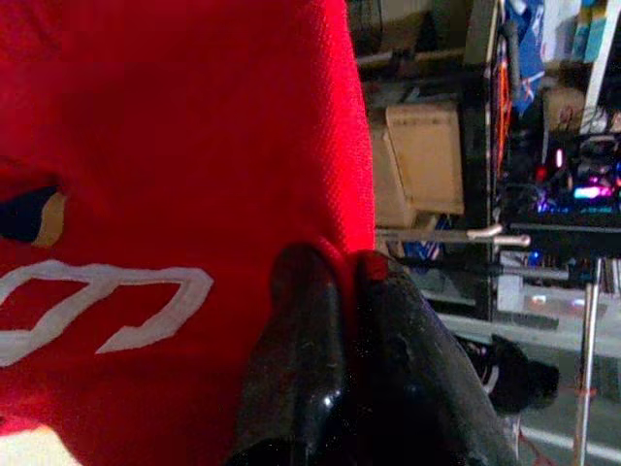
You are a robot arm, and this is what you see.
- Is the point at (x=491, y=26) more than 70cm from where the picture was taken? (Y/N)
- Y
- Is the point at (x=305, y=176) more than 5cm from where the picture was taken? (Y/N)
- Y
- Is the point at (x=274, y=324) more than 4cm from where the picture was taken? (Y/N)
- Y
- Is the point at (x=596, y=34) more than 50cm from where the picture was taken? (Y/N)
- Y
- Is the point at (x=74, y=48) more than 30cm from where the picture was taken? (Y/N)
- N
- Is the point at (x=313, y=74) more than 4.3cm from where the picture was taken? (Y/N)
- Y
